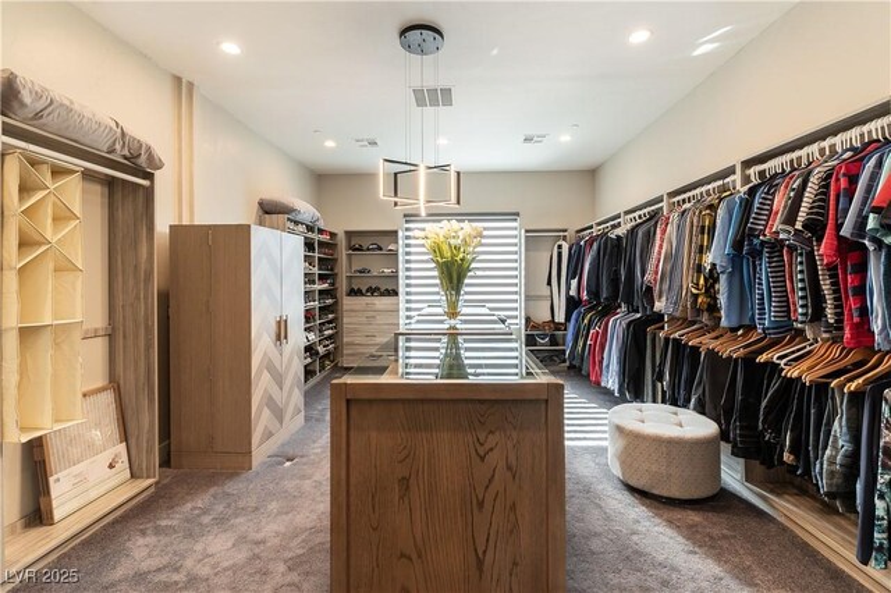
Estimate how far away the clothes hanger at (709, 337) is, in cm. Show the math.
Edges: (695, 346), (728, 329)
Physical span: about 23.2 cm
Span in the image = sqrt((728 - 695)^2 + (346 - 329)^2) = 37 px
Focal length: about 440 px
Depth = focal length * physical span / span in the image = 440 * 23.2 / 37 = 275.9 cm
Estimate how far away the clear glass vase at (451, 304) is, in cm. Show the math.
Edges: (452, 290), (451, 324)
Physical span: about 22.0 cm
Span in the image = sqrt((452 - 451)^2 + (324 - 290)^2) = 34 px
Depth = focal length * physical span / span in the image = 440 * 22.0 / 34 = 284.7 cm
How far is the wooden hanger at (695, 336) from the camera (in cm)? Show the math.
Edges: (682, 341), (716, 329)
Physical span: about 23.8 cm
Span in the image = sqrt((716 - 682)^2 + (341 - 329)^2) = 36 px
Depth = focal length * physical span / span in the image = 440 * 23.8 / 36 = 290.9 cm
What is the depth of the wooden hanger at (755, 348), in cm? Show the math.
Edges: (732, 358), (780, 337)
Physical span: about 28.0 cm
Span in the image = sqrt((780 - 732)^2 + (358 - 337)^2) = 52 px
Depth = focal length * physical span / span in the image = 440 * 28.0 / 52 = 236.9 cm
